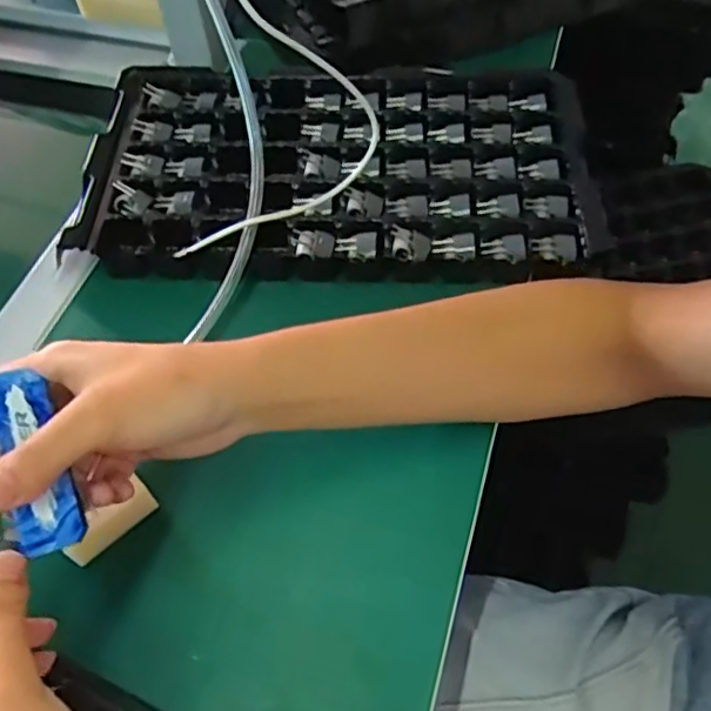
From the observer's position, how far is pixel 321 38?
0.60m

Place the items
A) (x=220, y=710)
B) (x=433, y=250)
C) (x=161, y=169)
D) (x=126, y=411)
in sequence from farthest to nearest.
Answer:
(x=161, y=169) > (x=433, y=250) > (x=220, y=710) > (x=126, y=411)

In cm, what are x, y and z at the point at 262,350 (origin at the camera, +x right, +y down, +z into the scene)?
(-4.4, -0.2, 33.1)

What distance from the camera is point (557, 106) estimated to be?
0.53 m

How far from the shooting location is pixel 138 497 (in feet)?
1.27

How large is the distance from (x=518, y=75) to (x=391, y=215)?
0.17m

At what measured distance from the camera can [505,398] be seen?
376 millimetres

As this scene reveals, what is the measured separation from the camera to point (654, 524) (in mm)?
970

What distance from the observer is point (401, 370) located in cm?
34.8

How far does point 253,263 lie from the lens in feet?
1.52

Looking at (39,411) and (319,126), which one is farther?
(319,126)

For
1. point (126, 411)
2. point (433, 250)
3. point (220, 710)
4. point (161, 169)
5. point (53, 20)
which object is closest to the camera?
point (126, 411)

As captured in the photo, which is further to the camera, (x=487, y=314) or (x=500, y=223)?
(x=500, y=223)

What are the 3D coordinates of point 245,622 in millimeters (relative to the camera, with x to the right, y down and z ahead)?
(-56, 136, 353)

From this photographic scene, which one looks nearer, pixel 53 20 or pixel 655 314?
pixel 655 314

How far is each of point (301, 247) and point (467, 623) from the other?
269 millimetres

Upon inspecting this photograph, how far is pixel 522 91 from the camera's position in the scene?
1.784 ft

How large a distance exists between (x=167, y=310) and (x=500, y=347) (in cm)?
23.9

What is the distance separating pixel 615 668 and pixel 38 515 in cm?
35.3

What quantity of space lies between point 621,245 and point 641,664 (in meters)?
0.38

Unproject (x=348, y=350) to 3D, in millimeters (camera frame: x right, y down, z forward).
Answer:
(-3, -2, 341)

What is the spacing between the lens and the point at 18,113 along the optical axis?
0.65 m

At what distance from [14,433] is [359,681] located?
0.20m
